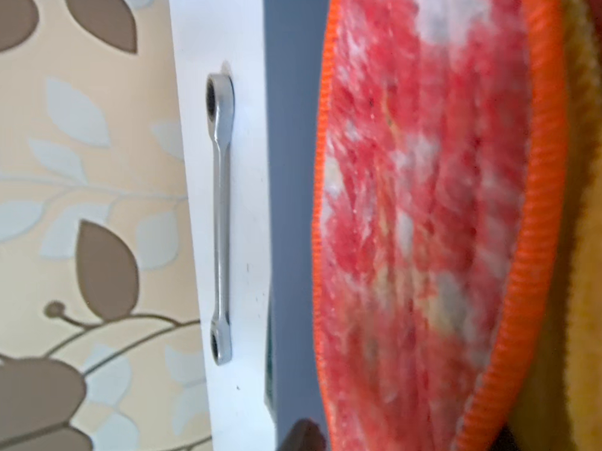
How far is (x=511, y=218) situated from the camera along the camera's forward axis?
2.45 inches

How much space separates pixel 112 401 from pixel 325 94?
1.675ft

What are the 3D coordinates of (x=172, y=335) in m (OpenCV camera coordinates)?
(-0.147, 0.123, 0.540)

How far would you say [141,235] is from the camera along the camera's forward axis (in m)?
0.527

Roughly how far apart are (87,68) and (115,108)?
0.046m

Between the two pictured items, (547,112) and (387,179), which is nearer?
(547,112)

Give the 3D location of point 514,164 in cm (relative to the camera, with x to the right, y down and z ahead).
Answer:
(3.5, -1.0, 6.1)

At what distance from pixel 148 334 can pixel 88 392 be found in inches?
2.99

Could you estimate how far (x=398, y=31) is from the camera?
80 millimetres

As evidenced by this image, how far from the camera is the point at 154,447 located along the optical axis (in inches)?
21.11

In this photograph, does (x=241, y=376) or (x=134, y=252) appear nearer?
(x=241, y=376)

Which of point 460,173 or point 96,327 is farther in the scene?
point 96,327

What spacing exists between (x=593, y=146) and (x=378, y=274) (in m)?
0.052

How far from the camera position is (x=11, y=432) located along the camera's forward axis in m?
0.486

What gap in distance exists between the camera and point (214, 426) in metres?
0.456

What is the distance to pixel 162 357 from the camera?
1.764ft

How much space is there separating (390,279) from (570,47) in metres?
0.055

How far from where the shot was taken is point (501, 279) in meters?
0.065

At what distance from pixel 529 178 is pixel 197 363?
1.788 feet

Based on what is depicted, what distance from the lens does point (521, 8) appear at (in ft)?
0.185

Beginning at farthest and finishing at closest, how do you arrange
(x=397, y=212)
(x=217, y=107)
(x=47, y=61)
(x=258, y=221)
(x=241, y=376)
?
(x=47, y=61), (x=241, y=376), (x=217, y=107), (x=258, y=221), (x=397, y=212)

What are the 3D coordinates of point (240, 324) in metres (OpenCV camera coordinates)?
(-0.041, 0.068, 0.319)

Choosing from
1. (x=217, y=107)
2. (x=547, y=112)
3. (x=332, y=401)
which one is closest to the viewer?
(x=547, y=112)
